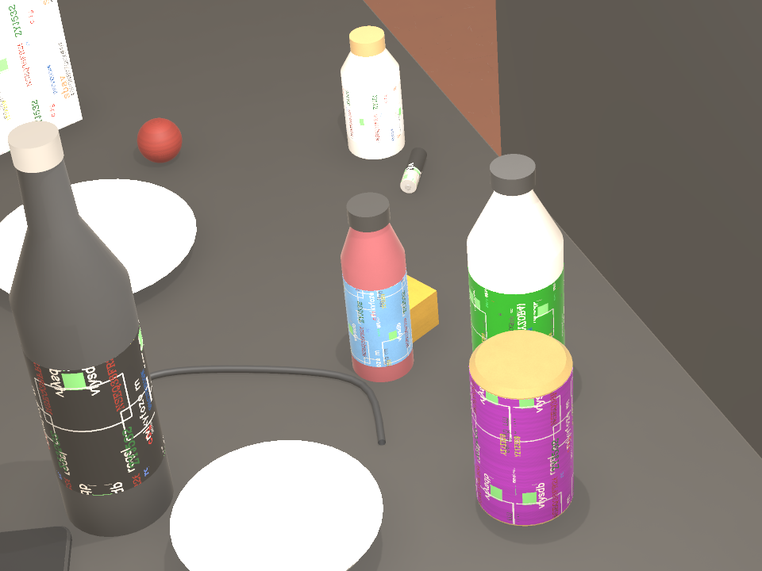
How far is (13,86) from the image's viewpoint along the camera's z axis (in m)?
1.52

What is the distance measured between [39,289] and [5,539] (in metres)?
0.21

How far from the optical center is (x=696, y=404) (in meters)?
1.22

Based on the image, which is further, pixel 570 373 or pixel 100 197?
pixel 100 197

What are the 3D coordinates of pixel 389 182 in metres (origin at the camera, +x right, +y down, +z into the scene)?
(0.007, -0.088, 1.464)

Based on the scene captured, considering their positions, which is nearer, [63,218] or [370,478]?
[63,218]

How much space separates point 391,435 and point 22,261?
30.9 centimetres

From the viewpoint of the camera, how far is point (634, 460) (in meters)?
1.18

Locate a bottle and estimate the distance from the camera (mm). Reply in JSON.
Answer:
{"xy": [84, 352], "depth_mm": 1057}

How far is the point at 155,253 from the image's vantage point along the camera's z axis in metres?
1.40

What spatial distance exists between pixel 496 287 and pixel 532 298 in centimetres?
2.5

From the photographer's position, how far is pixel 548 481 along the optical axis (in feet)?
3.64

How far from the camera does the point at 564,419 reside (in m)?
1.09

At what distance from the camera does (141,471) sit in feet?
3.72

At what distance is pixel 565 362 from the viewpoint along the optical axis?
1077 mm

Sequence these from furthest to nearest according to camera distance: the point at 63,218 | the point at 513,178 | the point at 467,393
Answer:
the point at 467,393, the point at 513,178, the point at 63,218

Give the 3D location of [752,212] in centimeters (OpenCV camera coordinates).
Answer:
(36.3, -7.1, 166.1)

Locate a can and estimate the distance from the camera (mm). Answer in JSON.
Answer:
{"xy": [522, 427], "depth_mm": 1074}

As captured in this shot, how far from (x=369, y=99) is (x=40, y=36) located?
0.30 metres
